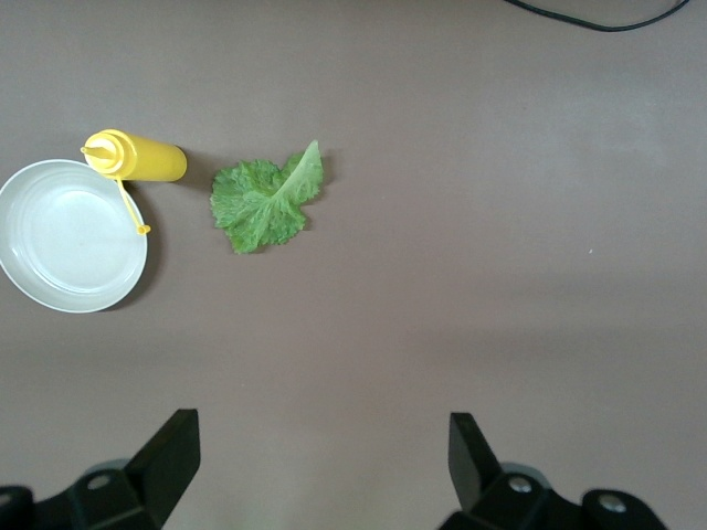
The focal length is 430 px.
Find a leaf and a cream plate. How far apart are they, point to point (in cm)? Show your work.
Leaf: pixel (259, 198), depth ~ 53.5 cm
Cream plate: pixel (72, 248), depth ~ 56.6 cm
Offset across the image ~ 26.5 cm
Depth offset = 56.6 - 53.5 = 3.1 cm
Straight-line distance = sqrt(offset across the image**2 + depth offset**2) = sqrt(26.5**2 + 3.1**2) = 26.7 cm
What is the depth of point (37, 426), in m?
0.622
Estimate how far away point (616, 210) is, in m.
0.554
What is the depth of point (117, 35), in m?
0.522
